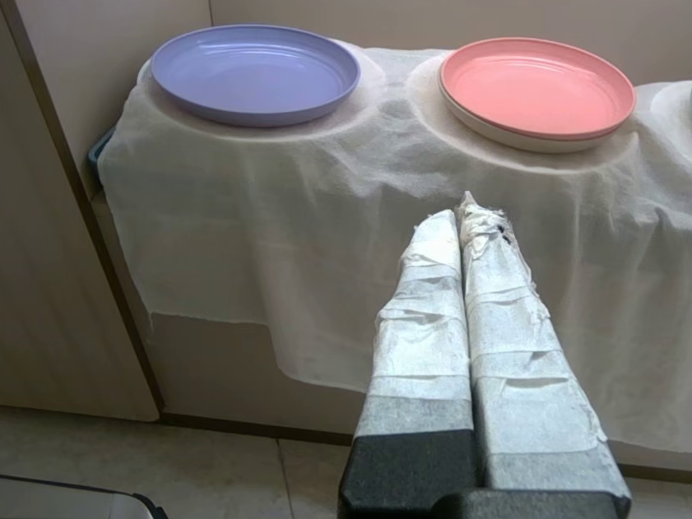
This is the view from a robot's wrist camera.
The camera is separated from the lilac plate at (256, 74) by 56 cm.
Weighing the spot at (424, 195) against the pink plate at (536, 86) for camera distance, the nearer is the spot at (424, 195).
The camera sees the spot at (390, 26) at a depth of 71 cm.
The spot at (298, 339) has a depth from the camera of 55 cm.
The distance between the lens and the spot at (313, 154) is 47 cm.
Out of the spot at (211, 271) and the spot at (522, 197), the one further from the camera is the spot at (211, 271).
